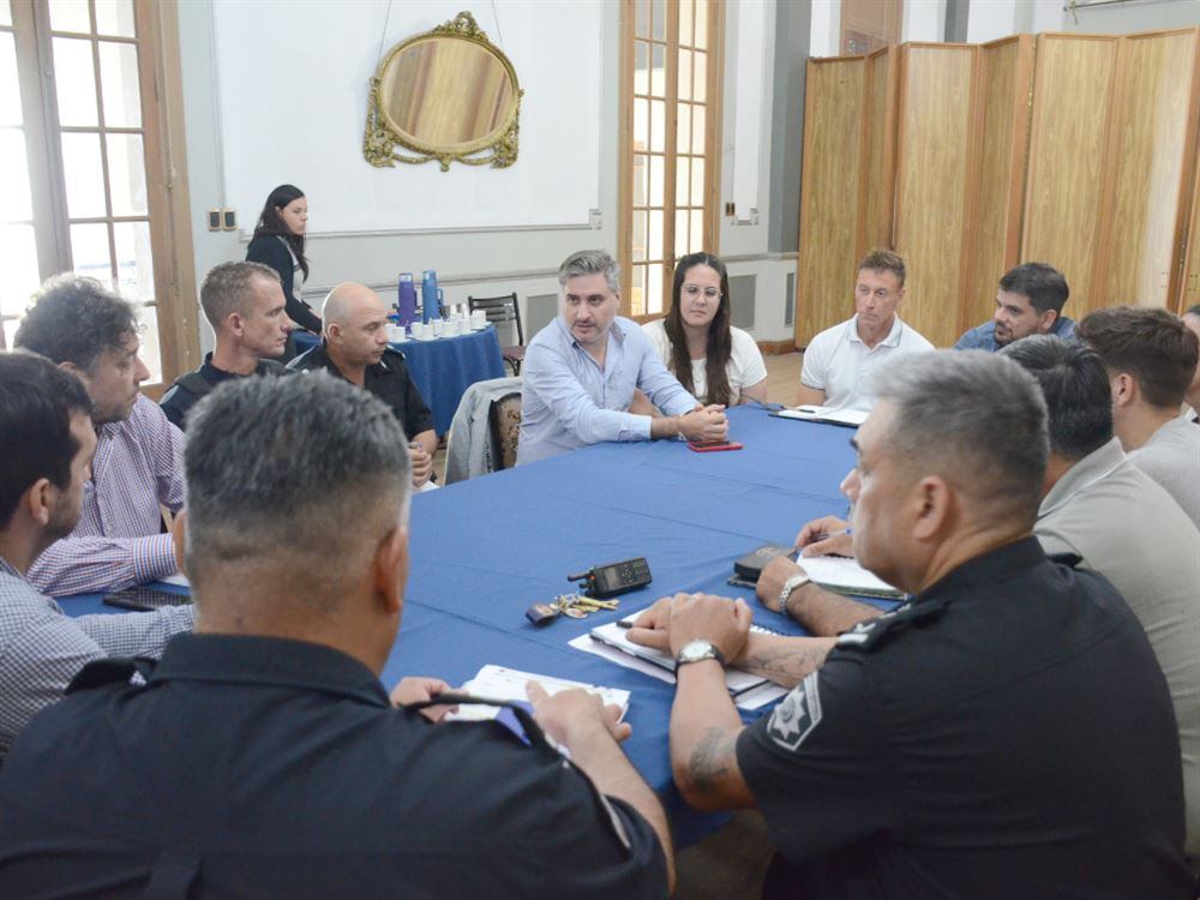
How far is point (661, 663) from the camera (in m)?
1.611
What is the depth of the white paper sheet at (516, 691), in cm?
151.1
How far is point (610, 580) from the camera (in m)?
1.940
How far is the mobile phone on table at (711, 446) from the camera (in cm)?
316.2
